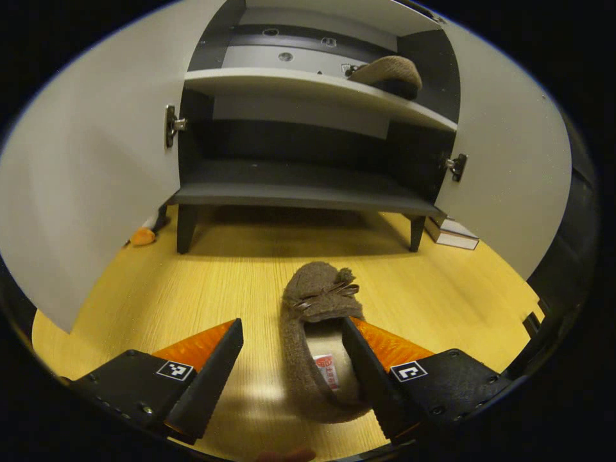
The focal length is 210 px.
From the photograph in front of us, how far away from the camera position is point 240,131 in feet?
1.363

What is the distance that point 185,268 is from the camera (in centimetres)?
25.3

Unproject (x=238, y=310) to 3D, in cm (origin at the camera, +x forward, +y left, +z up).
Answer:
(21.3, 8.0, -10.5)

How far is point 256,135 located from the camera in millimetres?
433

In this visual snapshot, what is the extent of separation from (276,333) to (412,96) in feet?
1.276

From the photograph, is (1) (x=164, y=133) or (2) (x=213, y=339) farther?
(1) (x=164, y=133)

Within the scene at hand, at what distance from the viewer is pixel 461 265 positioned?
36.4 cm

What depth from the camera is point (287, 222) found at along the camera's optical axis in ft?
1.334

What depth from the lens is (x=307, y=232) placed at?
15.17 inches

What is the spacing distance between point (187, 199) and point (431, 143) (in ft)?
1.479

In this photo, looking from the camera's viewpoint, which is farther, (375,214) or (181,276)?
(375,214)

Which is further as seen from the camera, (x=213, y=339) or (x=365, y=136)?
(x=365, y=136)

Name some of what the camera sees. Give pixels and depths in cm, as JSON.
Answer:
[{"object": "pale wood floor", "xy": [205, 282], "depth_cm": 23.9}]

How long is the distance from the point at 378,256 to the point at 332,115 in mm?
381

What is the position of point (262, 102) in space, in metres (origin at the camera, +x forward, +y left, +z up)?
(0.368, 0.096, 0.328)

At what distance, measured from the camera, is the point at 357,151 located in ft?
1.659

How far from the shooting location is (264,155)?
1.543 ft

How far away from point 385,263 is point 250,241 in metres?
0.236
